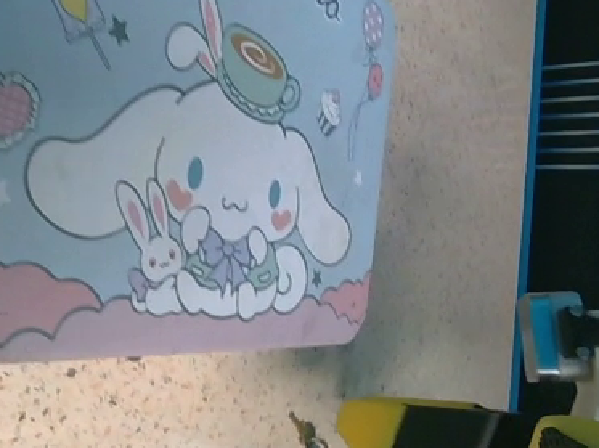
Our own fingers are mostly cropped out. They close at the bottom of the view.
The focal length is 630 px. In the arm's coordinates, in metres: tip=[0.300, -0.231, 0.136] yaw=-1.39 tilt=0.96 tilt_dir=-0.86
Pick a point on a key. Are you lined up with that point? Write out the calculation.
Key: at (305, 445)
Where the gripper would land if lowered straight down: (25, 379)
Error right in the image ≈ 0.221 m
Error up in the image ≈ -0.103 m
Image right, in the arm's axes = (cos(yaw), sin(yaw)) = (cos(-1.39), sin(-1.39)) = (0.180, -0.984)
Image up, in the arm's axes = (-sin(yaw), cos(yaw)) = (0.984, 0.180)
Move = error right × image right + error up × image up = 0.221 × (0.180, -0.984) + (-0.103) × (0.984, 0.180) = (-0.062, -0.236) m
New position = tip + move = (0.300, -0.231) + (-0.062, -0.236) = (0.238, -0.467) m
Distance to move = √((-0.062)² + (-0.236)²) = 0.244 m
Lined up (within 0.02 m)? 0.244 ≥ 0.02, so no
